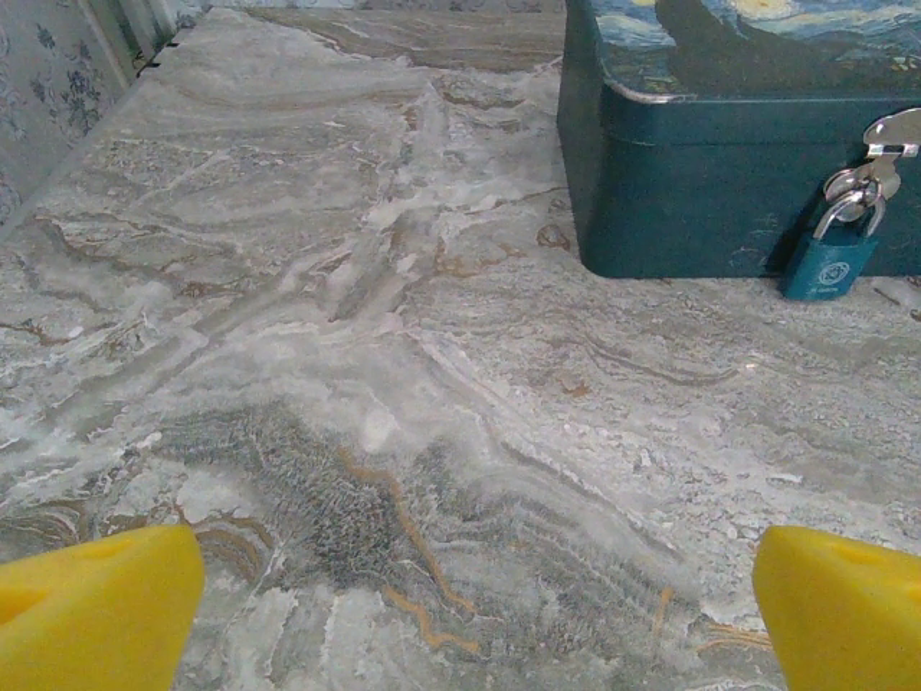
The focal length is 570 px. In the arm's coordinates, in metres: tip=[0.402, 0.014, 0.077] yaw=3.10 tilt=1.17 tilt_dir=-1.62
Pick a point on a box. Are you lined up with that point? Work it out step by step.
Box: pixel (708, 118)
Spot straight below the gripper: (464, 645)
Error right in the image: about 0.068 m
Error up in the image: about 0.119 m
Image right, in the arm's axes = (cos(yaw), sin(yaw)) = (cos(3.10), sin(3.10)) = (-0.999, 0.042)
Image up, in the arm's axes = (-sin(yaw), cos(yaw)) = (-0.042, -0.999)
Move = error right * image right + error up * image up = 0.068 * (-0.999, 0.042) + 0.119 * (-0.042, -0.999) = (-0.073, -0.116) m
Goal = tip + move = (0.402, 0.014) + (-0.073, -0.116) = (0.329, -0.102) m
Distance to move = sqrt((-0.073)^2 + (-0.116)^2) = 0.137 m
Lined up (within 0.02 m)? 0.137 >= 0.02, so no
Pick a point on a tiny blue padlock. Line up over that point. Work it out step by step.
Tiny blue padlock: pixel (826, 265)
Spot straight below the gripper: (464, 645)
Error right in the image: about 0.123 m
Error up in the image: about 0.113 m
Image right, in the arm's axes = (cos(yaw), sin(yaw)) = (cos(3.10), sin(3.10)) = (-0.999, 0.042)
Image up, in the arm's axes = (-sin(yaw), cos(yaw)) = (-0.042, -0.999)
Move = error right * image right + error up * image up = 0.123 * (-0.999, 0.042) + 0.113 * (-0.042, -0.999) = (-0.128, -0.108) m
Goal = tip + move = (0.402, 0.014) + (-0.128, -0.108) = (0.274, -0.094) m
Distance to move = sqrt((-0.128)^2 + (-0.108)^2) = 0.167 m
Lined up before moving (within 0.02 m)? 0.167 >= 0.02, so no
